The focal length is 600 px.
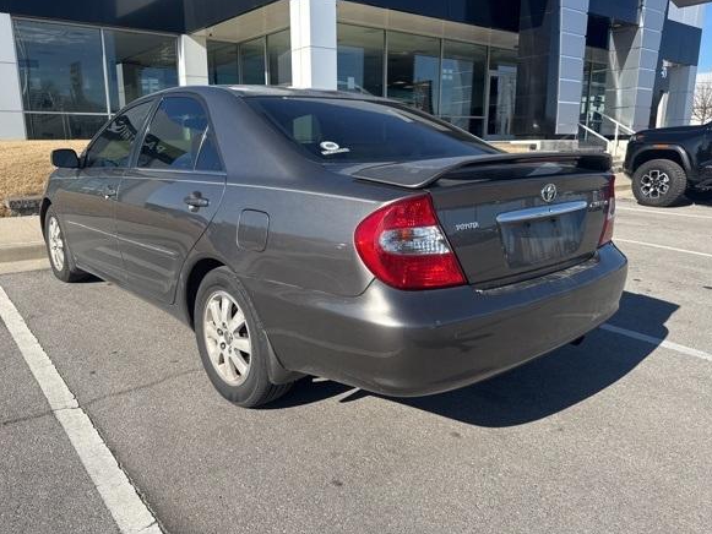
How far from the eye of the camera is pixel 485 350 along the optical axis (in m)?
2.49

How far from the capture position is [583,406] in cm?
319

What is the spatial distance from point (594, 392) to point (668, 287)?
2.76m

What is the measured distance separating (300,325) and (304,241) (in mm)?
359

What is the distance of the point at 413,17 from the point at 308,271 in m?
14.6

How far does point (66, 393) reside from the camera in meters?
3.32

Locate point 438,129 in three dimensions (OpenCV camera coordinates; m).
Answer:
(0.52, -0.87, 3.82)

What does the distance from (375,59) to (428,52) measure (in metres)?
2.05

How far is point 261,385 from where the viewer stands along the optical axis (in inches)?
115

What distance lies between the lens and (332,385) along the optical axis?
3.42 metres

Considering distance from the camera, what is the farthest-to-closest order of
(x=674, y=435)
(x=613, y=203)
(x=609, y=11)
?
(x=609, y=11) > (x=613, y=203) > (x=674, y=435)

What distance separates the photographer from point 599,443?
2.82 m

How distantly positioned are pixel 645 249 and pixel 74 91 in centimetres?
1367

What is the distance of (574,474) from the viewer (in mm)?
2585

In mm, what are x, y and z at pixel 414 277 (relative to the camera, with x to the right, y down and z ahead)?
(230, 41, 2366)

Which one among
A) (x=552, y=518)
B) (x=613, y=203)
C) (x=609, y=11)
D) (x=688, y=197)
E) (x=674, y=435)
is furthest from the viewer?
(x=609, y=11)

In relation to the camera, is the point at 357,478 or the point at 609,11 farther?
the point at 609,11

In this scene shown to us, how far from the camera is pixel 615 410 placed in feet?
10.3

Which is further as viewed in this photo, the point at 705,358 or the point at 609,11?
the point at 609,11

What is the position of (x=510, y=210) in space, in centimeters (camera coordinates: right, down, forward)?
(67, -25, 263)

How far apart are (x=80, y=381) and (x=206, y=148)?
155 cm

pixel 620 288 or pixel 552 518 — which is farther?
pixel 620 288

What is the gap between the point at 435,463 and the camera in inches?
105
